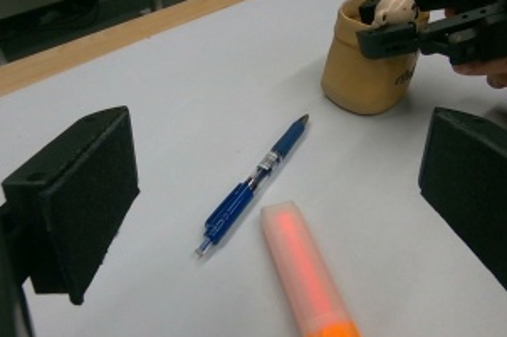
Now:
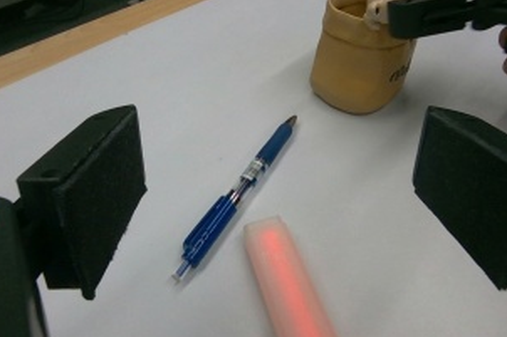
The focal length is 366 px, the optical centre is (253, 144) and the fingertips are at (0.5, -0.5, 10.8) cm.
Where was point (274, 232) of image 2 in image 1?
[288, 215]
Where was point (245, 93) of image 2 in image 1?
[260, 93]
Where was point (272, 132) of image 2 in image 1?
[285, 129]
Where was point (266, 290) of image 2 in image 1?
[281, 264]
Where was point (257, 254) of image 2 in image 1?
[273, 233]
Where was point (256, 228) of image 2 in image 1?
[271, 211]
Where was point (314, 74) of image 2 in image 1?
[325, 77]
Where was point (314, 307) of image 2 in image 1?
[325, 280]
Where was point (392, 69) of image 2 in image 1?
[397, 73]
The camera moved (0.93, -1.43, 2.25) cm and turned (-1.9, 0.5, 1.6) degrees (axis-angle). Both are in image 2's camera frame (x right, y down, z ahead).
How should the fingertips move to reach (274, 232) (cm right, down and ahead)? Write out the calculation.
Same point in image 1: (288, 215)
Lens distortion: small
With the camera's turn undone = (288, 215) rotated by (1.9, -0.5, -1.6) degrees = (286, 201)
Shift in y = 201 − 232 = -31 px
Pixels from centre = 201 − 144 = 57 px
Depth = (focal length × move down − pixels from centre × move ahead) / shift = (366 × (-1.43) − 57 × 2.25) / (-31) = (-523.38 − 128.25) / (-31) = -651.63 / (-31) = 21.0 cm
Right of the camera = (x − centre x) × depth / focal length = (274 − 253) × 21.0 / 366 = 1.2 cm
Down from the camera = (y − centre y) × depth / focal length = (232 − 144) × 21.0 / 366 = 5.0 cm
Offset = (right, down, depth) − fingertips = (1.2, 5.0, 21.0) − (0.5, -0.5, 10.8) = (0.7, 5.5, 10.2) cm
Would closing now pinch that exact spot? no
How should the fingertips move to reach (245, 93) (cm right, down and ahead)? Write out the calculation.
Same point in image 1: (260, 93)
Lens distortion: small, but there's too little parallax to triangulate reliably
Estimated depth ≈ 31.9 cm
Right of the camera = (x − centre x) × depth / focal length = (245 − 253) × 31.9 / 366 = -0.7 cm
Down from the camera = (y − centre y) × depth / focal length = (93 − 144) × 31.9 / 366 = -4.4 cm
Offset = (right, down, depth) − fingertips = (-0.7, -4.4, 31.9) − (0.5, -0.5, 10.8) = (-1.2, -3.9, 21.1) cm
Would closing now pinch that exact spot? no
